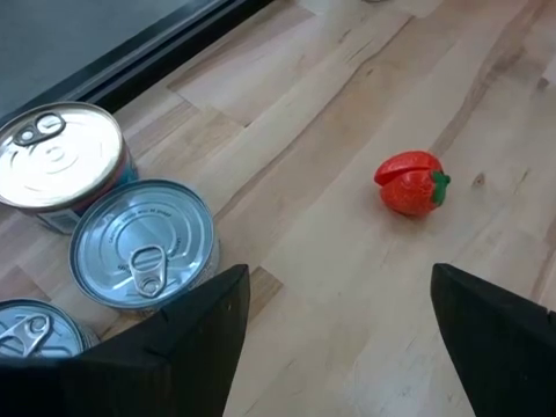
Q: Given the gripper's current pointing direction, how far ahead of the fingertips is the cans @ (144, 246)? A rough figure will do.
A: 4 in.
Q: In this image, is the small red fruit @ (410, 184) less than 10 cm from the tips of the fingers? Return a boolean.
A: False
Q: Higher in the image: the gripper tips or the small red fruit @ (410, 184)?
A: The small red fruit @ (410, 184).
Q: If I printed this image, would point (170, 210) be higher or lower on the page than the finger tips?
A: Higher.
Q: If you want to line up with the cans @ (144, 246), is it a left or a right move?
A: Left.
